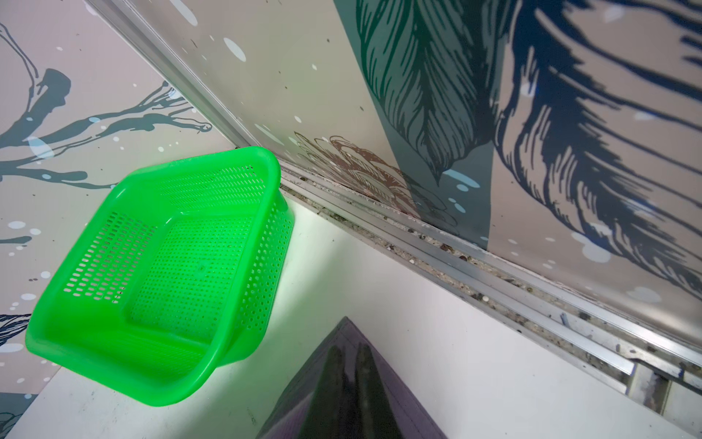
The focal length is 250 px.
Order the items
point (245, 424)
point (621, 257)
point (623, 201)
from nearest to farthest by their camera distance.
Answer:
point (623, 201)
point (621, 257)
point (245, 424)

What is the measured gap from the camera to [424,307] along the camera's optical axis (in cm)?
25.2

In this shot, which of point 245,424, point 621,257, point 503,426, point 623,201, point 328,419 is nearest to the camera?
point 328,419

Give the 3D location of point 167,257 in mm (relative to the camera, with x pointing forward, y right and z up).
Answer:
(440, -324, -67)

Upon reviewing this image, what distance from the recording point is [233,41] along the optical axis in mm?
225

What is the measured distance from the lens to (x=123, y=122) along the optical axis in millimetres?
410

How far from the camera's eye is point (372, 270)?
0.957 ft

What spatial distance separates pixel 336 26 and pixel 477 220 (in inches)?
7.95

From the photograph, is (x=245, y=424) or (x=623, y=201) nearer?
(x=623, y=201)

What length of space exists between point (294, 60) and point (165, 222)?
1.451 feet

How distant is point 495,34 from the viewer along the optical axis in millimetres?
98

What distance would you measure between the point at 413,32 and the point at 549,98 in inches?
2.62

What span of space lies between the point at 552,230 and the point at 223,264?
1.327 feet

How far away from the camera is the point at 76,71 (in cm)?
35.4

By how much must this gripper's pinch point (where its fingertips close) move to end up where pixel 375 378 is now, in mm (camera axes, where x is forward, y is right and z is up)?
(-21, 8, 5)

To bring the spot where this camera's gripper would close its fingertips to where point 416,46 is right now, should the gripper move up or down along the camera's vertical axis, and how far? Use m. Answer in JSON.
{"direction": "up", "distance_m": 0.129}

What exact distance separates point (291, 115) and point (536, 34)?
0.24 metres

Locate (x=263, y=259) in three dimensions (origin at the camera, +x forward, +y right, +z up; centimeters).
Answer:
(28.6, -9.9, -4.6)

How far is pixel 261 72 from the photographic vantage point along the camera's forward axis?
241 millimetres

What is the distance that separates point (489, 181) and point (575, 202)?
0.05 metres

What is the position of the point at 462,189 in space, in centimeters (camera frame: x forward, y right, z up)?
(21.3, 9.9, 2.2)

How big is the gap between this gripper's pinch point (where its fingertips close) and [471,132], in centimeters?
13.5

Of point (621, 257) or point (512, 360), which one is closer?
point (621, 257)

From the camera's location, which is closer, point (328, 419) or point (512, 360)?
point (328, 419)

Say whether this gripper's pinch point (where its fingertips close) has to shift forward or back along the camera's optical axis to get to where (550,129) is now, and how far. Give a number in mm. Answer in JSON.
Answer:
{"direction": "forward", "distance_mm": 23}

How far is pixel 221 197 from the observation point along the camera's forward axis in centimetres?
40.6

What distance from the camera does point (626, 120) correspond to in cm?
9.6
